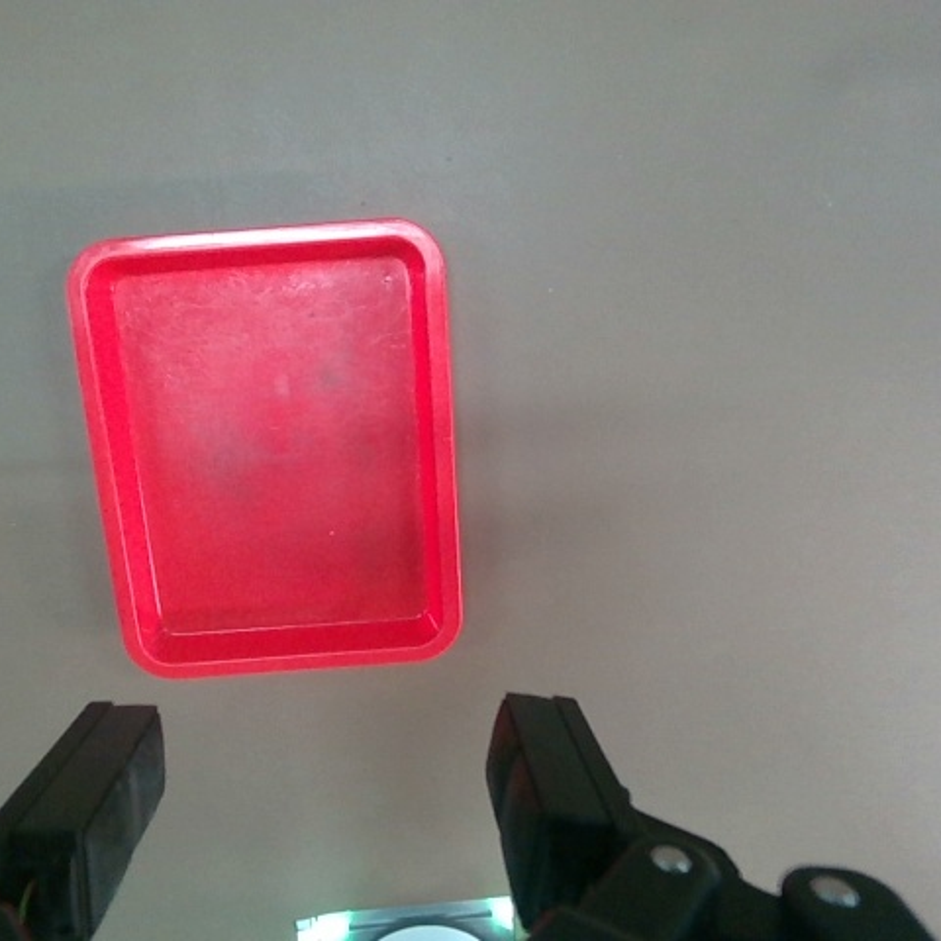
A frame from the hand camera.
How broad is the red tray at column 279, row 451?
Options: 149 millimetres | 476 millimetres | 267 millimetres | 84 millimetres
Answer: 267 millimetres
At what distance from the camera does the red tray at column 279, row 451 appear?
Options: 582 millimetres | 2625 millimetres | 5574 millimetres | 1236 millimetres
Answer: 582 millimetres
